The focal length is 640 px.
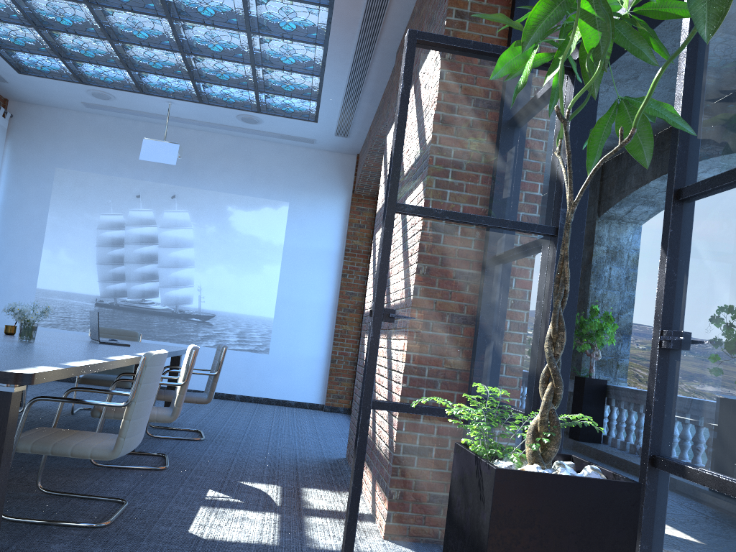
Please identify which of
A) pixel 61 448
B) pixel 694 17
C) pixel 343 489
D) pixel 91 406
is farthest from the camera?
pixel 91 406

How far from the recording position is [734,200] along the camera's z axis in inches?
69.7

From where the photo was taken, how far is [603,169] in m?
9.47

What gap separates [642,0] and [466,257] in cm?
115

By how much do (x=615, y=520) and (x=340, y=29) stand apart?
561 cm

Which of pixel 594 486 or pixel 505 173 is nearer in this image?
pixel 594 486

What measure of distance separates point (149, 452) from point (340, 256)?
17.4ft

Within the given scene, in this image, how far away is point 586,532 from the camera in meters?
1.33

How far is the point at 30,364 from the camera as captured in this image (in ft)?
9.86

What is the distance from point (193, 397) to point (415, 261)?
395 cm

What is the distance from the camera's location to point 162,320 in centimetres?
950

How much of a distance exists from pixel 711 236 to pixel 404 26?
4624 millimetres

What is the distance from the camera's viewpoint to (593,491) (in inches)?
52.8

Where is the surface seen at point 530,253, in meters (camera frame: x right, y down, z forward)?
(0.71, -0.21, 2.77)

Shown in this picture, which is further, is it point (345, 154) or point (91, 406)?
point (345, 154)

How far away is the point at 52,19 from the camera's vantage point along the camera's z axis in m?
6.58

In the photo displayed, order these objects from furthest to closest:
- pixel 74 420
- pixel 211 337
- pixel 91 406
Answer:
pixel 211 337
pixel 91 406
pixel 74 420

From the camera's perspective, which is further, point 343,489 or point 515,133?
point 343,489

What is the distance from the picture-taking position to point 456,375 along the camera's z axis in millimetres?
2706

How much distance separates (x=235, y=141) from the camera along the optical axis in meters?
9.77

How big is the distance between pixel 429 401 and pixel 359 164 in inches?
293

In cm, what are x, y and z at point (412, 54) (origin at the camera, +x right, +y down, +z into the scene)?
(19, -105, 271)

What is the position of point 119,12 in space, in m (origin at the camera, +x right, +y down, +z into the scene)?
(-2.43, -2.83, 6.24)
